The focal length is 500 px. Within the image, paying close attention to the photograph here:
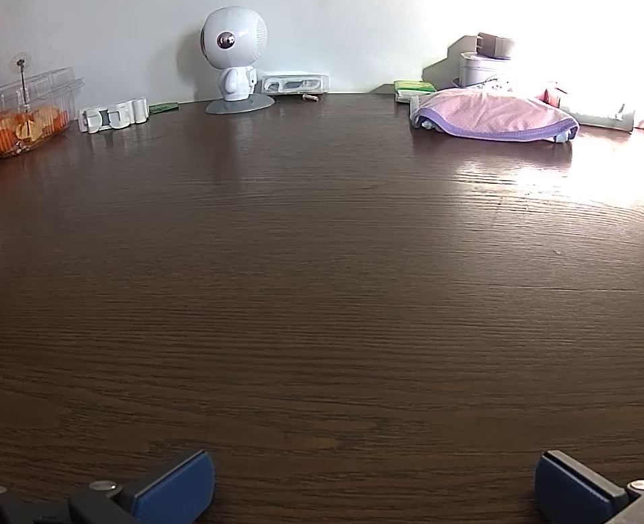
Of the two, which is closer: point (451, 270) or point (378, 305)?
point (378, 305)

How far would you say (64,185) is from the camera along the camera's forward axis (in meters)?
0.423

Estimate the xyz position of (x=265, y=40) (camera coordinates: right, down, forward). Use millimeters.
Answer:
(-75, -275, 581)

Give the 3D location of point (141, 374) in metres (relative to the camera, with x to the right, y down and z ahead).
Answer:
(-0.077, 0.045, 0.200)

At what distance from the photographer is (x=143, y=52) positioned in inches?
26.24

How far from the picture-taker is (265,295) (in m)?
0.243

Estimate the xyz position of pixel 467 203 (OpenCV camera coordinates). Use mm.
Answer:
(96, -40, 327)

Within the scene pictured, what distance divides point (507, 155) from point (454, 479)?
34.4 centimetres

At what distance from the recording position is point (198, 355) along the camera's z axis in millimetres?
207

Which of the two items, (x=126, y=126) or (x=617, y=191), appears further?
(x=126, y=126)

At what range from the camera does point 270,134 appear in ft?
1.625

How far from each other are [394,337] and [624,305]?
0.122 meters

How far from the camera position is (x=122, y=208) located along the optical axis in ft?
1.164

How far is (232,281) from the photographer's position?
10.10 inches

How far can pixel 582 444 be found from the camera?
0.151 metres

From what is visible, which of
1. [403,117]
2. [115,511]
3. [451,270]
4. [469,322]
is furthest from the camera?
[403,117]

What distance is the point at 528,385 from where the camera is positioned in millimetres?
180

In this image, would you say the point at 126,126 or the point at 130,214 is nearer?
the point at 130,214

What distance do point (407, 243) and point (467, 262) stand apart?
0.119 ft

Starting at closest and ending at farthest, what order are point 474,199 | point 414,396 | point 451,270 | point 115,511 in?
point 115,511 < point 414,396 < point 451,270 < point 474,199

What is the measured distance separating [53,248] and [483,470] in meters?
0.299

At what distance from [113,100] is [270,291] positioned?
608mm

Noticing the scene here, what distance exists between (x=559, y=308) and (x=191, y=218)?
0.231 metres
